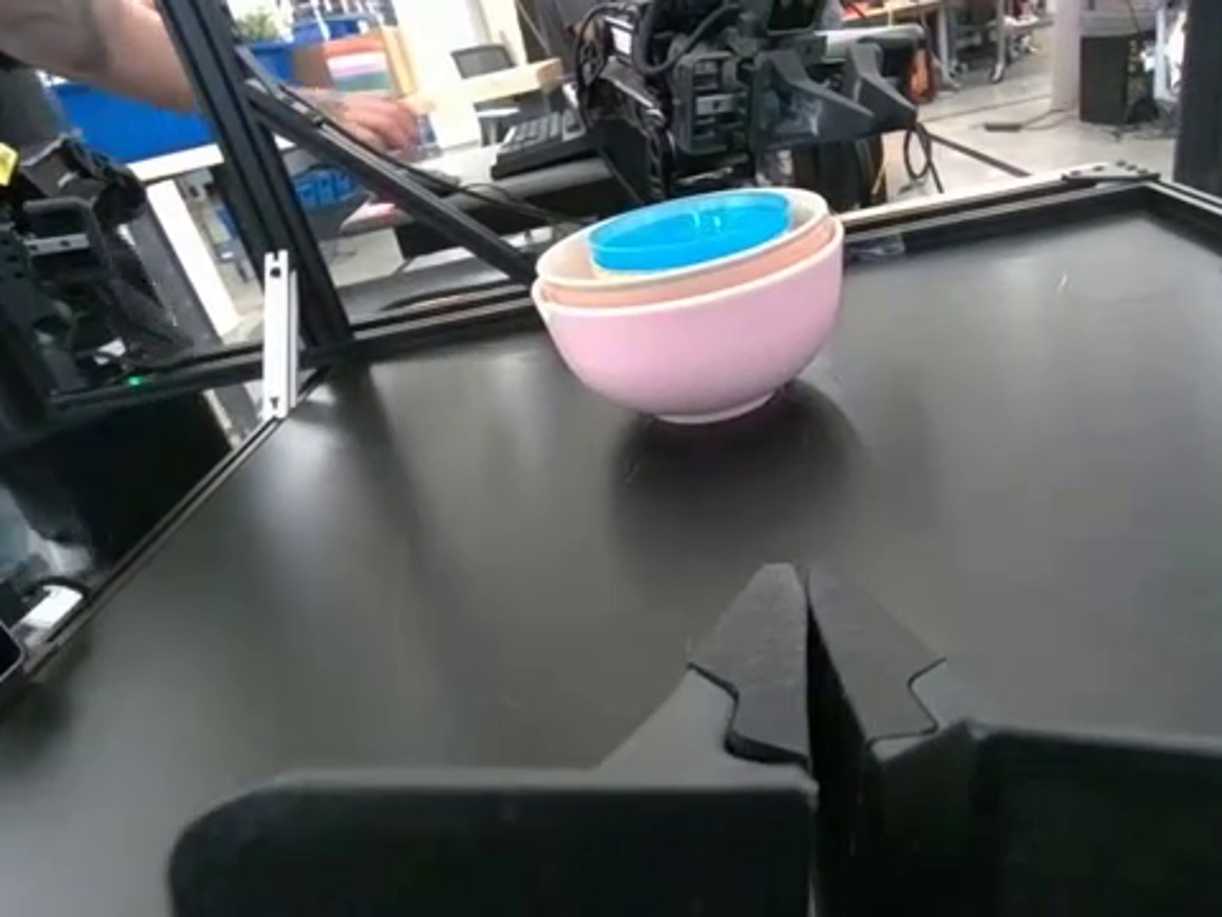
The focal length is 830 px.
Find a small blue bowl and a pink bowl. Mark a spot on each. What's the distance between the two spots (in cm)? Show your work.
Small blue bowl: at (678, 233), depth ≈ 51.8 cm
Pink bowl: at (691, 360), depth ≈ 42.6 cm
Difference in the image plane ≈ 9.1 cm
Depth difference = 51.8 - 42.6 = 9.2 cm
Distance = √(difference in the image plane² + depth difference²) = √(9.1² + 9.2²) = 12.9 cm
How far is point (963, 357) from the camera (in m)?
0.489
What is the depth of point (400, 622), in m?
0.369
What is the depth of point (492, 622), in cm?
35.7
